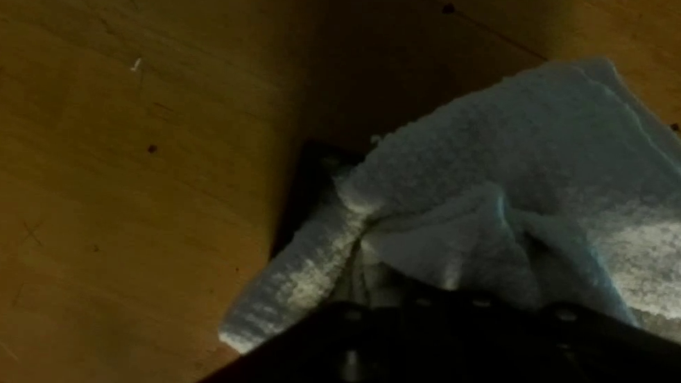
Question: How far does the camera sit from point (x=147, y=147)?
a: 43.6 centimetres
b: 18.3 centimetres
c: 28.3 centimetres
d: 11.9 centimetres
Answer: c

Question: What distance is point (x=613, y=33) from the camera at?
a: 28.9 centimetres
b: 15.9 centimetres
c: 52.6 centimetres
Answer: a

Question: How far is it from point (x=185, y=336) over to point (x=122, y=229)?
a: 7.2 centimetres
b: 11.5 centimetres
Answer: a

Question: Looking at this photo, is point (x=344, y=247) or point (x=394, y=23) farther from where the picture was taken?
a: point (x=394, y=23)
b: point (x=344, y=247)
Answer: a

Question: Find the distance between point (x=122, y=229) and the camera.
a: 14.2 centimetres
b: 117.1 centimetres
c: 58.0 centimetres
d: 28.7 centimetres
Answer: d

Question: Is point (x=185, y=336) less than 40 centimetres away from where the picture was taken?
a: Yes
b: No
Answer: a

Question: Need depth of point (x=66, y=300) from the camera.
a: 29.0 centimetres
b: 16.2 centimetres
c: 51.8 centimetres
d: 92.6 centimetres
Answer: a

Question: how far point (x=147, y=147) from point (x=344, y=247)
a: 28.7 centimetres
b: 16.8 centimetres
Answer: b

